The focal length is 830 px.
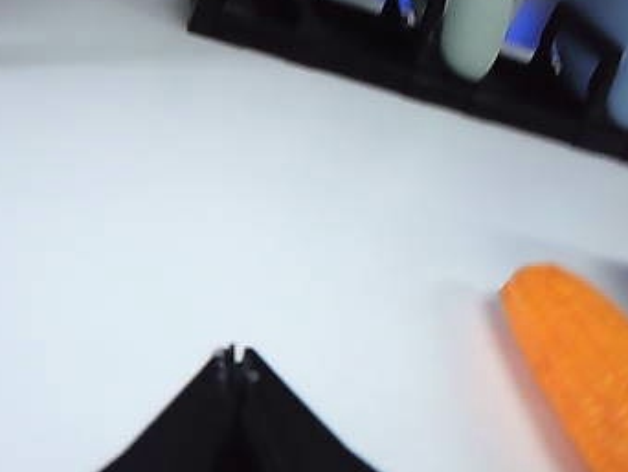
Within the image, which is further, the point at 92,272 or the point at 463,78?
the point at 463,78

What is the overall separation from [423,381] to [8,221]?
0.179 m

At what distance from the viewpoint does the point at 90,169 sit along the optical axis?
1.226ft

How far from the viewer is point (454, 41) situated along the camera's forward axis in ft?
1.939

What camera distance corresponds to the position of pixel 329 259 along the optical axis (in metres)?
0.393

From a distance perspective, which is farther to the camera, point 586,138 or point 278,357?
point 586,138

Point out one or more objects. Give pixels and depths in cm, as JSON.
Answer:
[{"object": "smooth white tabletop", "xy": [2, 243], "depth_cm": 30.9}]

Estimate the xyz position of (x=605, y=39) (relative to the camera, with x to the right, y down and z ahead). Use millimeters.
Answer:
(215, -146, 640)

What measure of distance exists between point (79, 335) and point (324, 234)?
0.507 ft

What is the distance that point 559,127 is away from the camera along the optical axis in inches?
25.34

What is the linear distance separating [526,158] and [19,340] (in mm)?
417

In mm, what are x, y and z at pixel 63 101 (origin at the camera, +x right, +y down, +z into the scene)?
(-128, -68, 414)

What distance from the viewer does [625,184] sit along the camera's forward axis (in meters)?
0.634

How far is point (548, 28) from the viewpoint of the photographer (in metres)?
0.724

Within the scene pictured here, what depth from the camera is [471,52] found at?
0.590m

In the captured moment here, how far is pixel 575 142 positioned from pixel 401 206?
243 mm

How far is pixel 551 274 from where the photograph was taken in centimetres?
38.2

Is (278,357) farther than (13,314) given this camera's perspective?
Yes
